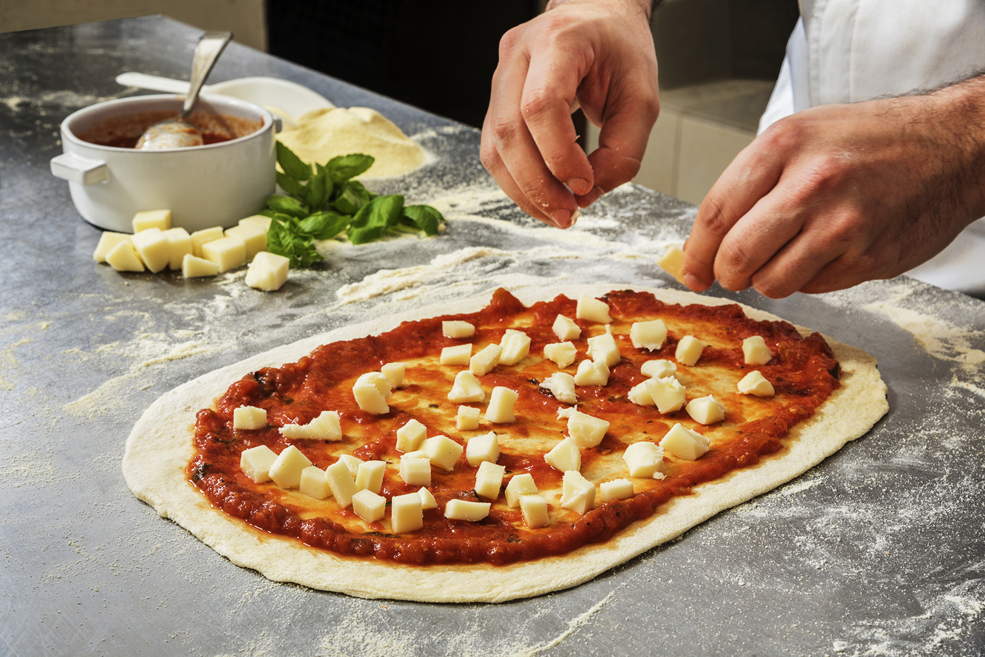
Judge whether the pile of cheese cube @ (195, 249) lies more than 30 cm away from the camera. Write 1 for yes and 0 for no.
1

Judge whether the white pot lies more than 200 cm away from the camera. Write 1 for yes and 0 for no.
0

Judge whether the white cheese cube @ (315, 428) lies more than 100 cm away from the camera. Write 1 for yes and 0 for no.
0

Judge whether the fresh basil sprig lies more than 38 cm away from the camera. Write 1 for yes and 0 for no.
1

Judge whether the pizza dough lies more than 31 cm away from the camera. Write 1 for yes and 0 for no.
1

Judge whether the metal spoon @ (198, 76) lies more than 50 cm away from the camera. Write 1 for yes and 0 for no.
1

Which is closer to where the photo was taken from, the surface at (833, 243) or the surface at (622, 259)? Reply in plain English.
Of the surface at (833, 243) and the surface at (622, 259), the camera is closer to the surface at (833, 243).

